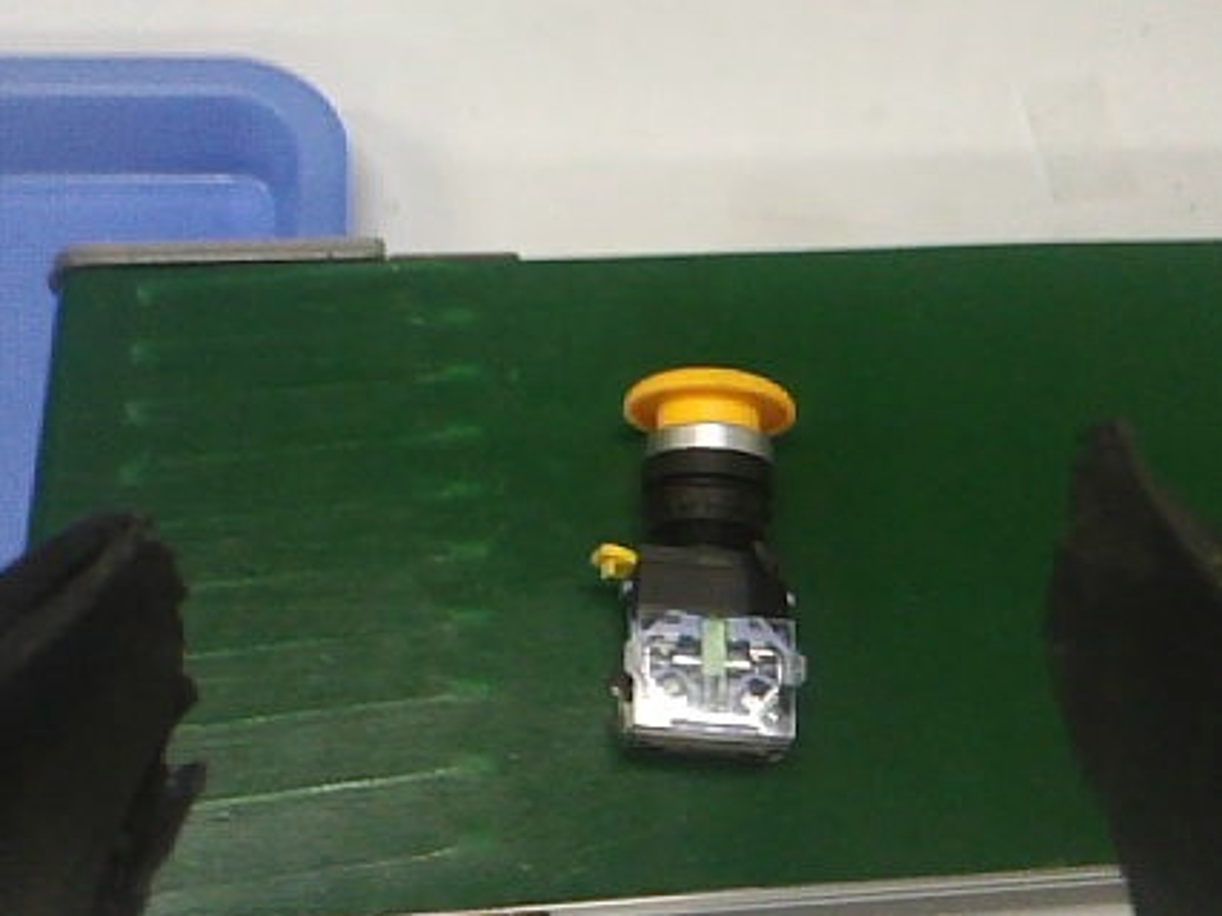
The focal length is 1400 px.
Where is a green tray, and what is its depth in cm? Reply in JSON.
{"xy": [379, 456], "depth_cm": 31.9}
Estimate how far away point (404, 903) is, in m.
0.275
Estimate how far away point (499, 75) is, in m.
0.457
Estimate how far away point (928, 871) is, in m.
0.286
